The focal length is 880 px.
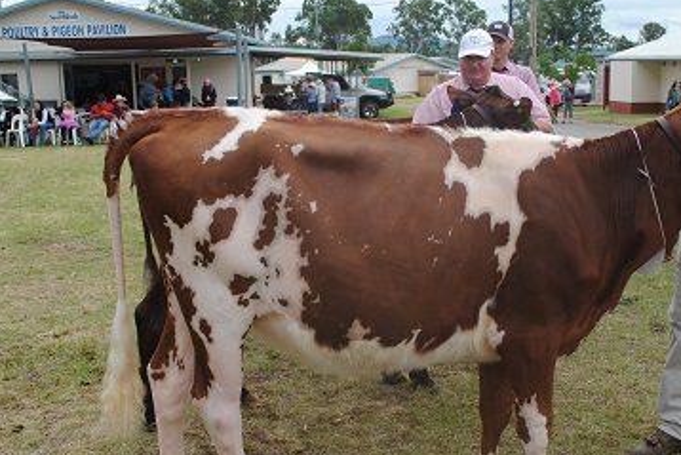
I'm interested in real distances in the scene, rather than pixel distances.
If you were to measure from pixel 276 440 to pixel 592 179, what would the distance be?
2.22 meters

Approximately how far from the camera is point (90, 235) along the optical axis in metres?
10.3

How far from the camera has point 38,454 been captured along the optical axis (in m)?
4.60

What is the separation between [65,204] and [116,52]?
21.2 metres

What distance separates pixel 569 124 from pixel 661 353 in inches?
976

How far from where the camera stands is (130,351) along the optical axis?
3919 mm

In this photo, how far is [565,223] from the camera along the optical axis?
363 centimetres

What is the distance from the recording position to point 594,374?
18.5ft

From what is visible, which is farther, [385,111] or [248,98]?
[385,111]

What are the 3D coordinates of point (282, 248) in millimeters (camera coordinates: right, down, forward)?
(-229, 84, 3494)

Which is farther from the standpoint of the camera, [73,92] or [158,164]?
[73,92]

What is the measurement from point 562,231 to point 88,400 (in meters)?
3.14

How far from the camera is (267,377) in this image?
18.8ft

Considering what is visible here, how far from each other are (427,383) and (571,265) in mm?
2153

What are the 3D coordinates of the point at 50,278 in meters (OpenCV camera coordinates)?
(-2.69, 0.48, 8.26)

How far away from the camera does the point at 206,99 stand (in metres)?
27.8

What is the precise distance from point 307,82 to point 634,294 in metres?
29.5

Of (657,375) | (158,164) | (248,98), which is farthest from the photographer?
(248,98)

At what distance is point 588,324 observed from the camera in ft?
12.8

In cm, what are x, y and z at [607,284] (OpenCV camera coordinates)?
(120, 26, 388)

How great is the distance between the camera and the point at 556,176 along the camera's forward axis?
3.73 meters

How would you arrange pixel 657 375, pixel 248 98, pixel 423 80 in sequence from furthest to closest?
1. pixel 423 80
2. pixel 248 98
3. pixel 657 375
